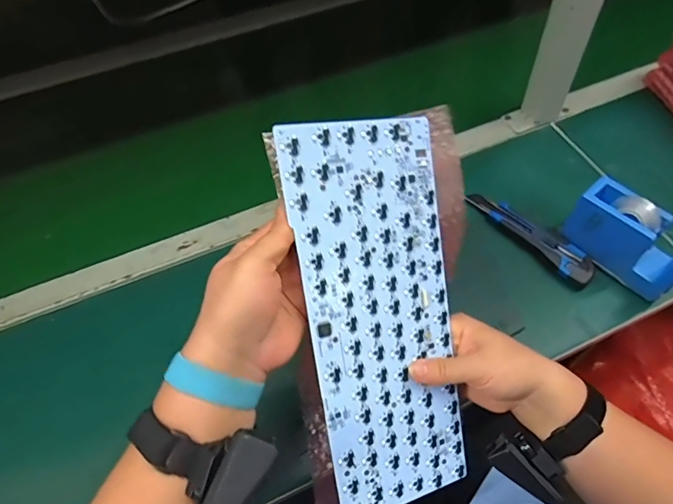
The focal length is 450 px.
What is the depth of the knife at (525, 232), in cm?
54.4
